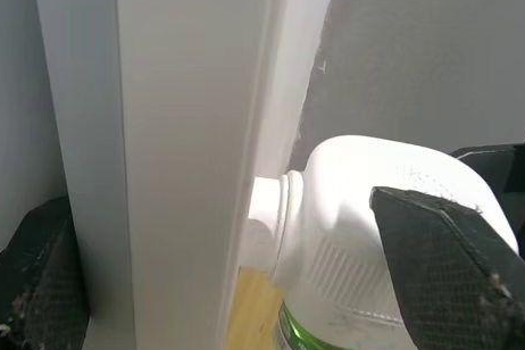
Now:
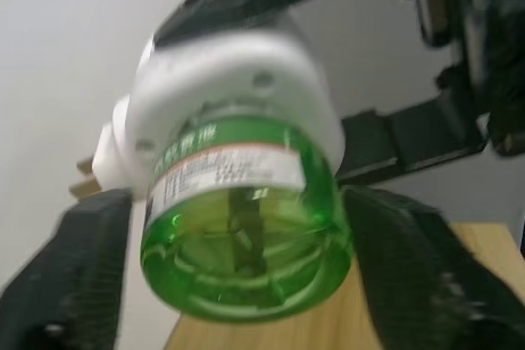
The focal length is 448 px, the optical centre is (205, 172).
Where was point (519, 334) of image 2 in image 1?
on the gripper
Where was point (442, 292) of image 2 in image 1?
on the gripper
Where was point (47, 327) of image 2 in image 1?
on the gripper
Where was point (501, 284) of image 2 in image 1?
on the gripper
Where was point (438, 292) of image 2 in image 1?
on the gripper
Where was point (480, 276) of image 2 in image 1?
on the gripper
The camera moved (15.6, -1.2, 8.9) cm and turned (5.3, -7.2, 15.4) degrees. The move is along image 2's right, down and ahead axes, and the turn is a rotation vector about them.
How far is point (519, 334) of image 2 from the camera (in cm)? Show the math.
Match in image 1: it moves with the camera, so can't triangulate
Depth ≈ 6.0 cm
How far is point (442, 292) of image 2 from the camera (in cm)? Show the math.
Match in image 1: it moves with the camera, so can't triangulate
Depth ≈ 6.6 cm
